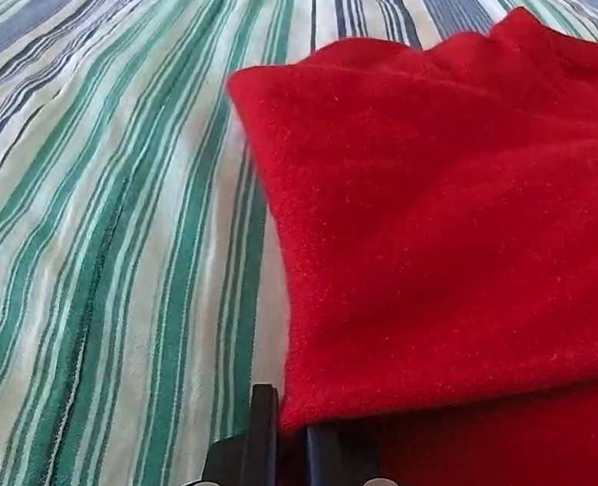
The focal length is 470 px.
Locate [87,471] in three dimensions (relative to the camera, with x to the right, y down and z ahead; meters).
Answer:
(-0.047, 0.050, 0.090)

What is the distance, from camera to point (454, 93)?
0.161 meters

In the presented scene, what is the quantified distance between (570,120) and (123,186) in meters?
0.181

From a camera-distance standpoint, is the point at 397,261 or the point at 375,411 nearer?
the point at 375,411

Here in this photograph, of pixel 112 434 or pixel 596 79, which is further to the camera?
pixel 596 79

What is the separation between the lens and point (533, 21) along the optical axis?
228 mm

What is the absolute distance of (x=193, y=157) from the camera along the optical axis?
6.41 inches

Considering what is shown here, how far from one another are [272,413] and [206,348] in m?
0.028

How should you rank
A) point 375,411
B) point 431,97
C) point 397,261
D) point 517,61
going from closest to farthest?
point 375,411 → point 397,261 → point 431,97 → point 517,61

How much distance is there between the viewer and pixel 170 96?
0.632 feet

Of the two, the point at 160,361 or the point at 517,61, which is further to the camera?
the point at 517,61

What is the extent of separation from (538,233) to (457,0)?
0.830 feet

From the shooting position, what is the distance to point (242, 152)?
166mm

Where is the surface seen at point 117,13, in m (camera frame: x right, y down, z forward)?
(-0.120, -0.158, 0.278)

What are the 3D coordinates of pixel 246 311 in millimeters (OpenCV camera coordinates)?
(-14, 18, 122)

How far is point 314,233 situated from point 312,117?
0.159 feet

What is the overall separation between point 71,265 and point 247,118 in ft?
0.241

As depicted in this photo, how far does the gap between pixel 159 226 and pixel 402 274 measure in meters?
0.075

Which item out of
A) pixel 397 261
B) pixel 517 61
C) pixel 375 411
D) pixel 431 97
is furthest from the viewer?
pixel 517 61

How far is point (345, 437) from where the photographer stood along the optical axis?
8.6 cm

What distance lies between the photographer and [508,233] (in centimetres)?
12.1

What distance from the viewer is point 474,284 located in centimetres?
10.9

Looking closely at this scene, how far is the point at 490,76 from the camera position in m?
0.187
